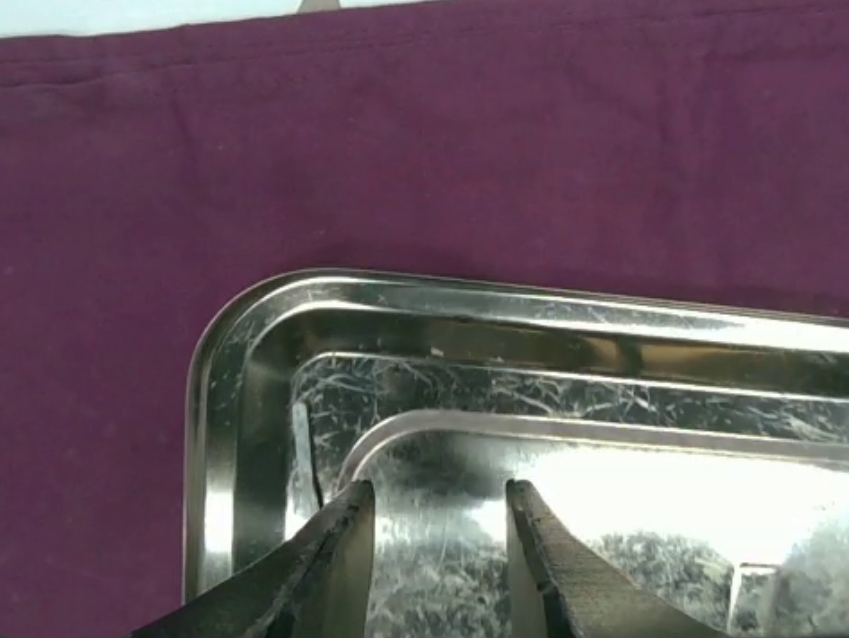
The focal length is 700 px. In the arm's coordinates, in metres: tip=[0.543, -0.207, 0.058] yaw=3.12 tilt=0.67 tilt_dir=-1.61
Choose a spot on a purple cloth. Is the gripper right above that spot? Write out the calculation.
Purple cloth: pixel (817, 141)
Where the gripper would land: (444, 443)
Error right in the picture: about 0.092 m
Error up in the picture: about 0.077 m
Picture right, in the arm's axes = (cos(yaw), sin(yaw)) = (cos(3.12), sin(3.12)) = (-1.000, 0.022)
Picture up, in the arm's axes = (-sin(yaw), cos(yaw)) = (-0.022, -1.000)
Move = error right * picture right + error up * picture up = 0.092 * (-1.000, 0.022) + 0.077 * (-0.022, -1.000) = (-0.094, -0.075) m
Target = tip + move = (0.543, -0.207) + (-0.094, -0.075) = (0.449, -0.282) m
Length of the move = sqrt((-0.094)^2 + (-0.075)^2) = 0.120 m
Lined up (within 0.02 m)? 0.120 >= 0.02, so no
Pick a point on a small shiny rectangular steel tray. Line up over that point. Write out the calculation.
Small shiny rectangular steel tray: pixel (794, 475)
Where the gripper would land: (444, 443)
Error right in the picture: about 0.095 m
Error up in the picture: about -0.010 m
Picture right, in the arm's axes = (cos(yaw), sin(yaw)) = (cos(3.12), sin(3.12)) = (-1.000, 0.022)
Picture up, in the arm's axes = (-sin(yaw), cos(yaw)) = (-0.022, -1.000)
Move = error right * picture right + error up * picture up = 0.095 * (-1.000, 0.022) + (-0.010) * (-0.022, -1.000) = (-0.095, 0.012) m
Target = tip + move = (0.543, -0.207) + (-0.095, 0.012) = (0.448, -0.195) m
Length of the move = sqrt((-0.095)^2 + 0.012^2) = 0.096 m
Lined up before moving (within 0.02 m)? 0.096 >= 0.02, so no
